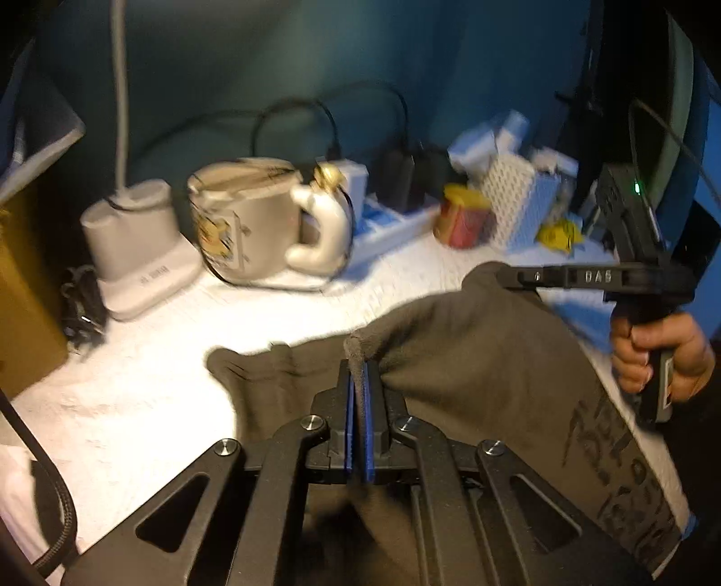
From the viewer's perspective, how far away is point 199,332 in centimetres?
17.7

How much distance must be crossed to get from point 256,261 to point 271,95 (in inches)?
5.94

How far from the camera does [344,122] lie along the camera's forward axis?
0.22 metres

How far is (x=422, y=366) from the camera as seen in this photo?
0.468ft

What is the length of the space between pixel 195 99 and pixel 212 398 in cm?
24.1

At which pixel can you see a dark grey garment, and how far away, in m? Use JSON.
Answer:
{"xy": [473, 361], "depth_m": 0.148}

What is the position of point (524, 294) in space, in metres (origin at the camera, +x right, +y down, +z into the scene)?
(0.141, -0.003, 0.206)

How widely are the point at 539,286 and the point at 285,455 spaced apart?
222 mm

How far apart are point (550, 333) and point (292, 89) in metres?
0.30

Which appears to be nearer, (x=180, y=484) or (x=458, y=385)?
(x=180, y=484)

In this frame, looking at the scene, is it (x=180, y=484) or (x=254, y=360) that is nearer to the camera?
(x=180, y=484)

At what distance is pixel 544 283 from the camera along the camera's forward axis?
189mm

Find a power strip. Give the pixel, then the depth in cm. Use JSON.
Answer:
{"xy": [388, 226], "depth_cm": 27.2}

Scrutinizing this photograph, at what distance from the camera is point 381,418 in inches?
3.06

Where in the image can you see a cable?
[68, 511]

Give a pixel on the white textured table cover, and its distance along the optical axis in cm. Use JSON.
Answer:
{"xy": [158, 383], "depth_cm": 14.0}

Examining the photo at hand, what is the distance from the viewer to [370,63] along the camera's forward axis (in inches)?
7.16

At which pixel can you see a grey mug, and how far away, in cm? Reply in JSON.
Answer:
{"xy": [253, 217], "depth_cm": 18.7}

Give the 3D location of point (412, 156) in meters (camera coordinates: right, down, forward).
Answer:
(0.055, -0.146, 0.255)

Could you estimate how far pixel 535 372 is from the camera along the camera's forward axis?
0.510 feet

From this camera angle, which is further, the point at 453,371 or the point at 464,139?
the point at 464,139

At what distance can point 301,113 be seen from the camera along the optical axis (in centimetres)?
20.7
